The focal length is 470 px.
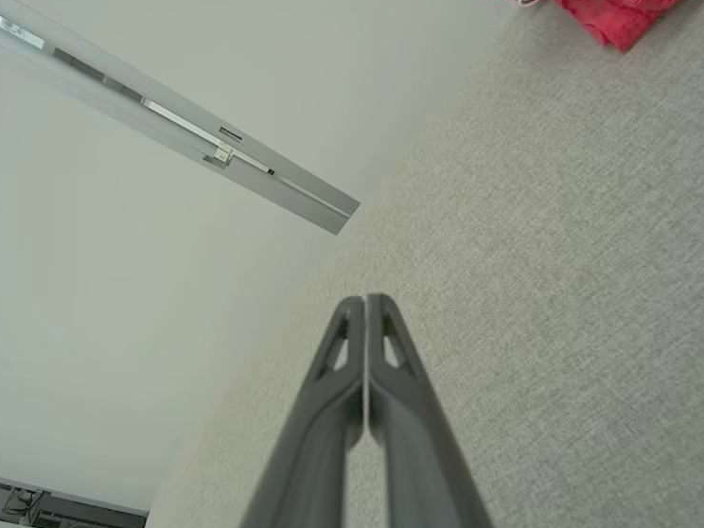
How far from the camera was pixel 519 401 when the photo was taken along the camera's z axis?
0.642 ft

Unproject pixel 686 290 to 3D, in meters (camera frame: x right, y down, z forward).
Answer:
(0.116, 0.009, 0.160)

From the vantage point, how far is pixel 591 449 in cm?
16.3

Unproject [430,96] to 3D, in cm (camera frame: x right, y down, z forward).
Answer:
(11.9, -25.7, 71.6)

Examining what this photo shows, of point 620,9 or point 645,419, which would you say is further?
point 620,9

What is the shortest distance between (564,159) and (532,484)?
157mm

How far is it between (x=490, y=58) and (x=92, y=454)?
1.182 metres

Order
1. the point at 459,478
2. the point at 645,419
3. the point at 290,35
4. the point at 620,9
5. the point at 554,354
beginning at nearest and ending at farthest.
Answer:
1. the point at 459,478
2. the point at 645,419
3. the point at 554,354
4. the point at 620,9
5. the point at 290,35

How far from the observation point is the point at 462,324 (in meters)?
0.245

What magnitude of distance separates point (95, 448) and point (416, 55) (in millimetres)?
1085

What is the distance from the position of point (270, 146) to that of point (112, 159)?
0.247 m

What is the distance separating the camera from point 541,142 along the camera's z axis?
10.26 inches

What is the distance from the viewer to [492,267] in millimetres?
246

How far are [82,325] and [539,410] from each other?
2.999 feet

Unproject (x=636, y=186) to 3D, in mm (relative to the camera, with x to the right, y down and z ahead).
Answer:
(119, -32, 195)

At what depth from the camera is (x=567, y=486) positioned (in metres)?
0.165

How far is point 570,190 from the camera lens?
0.737 feet

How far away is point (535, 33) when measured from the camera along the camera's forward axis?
32.8 centimetres

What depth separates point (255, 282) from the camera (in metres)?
0.873

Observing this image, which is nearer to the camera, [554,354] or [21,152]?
[554,354]

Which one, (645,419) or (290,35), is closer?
(645,419)

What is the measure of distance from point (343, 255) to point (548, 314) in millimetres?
262

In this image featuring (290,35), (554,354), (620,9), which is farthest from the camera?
(290,35)
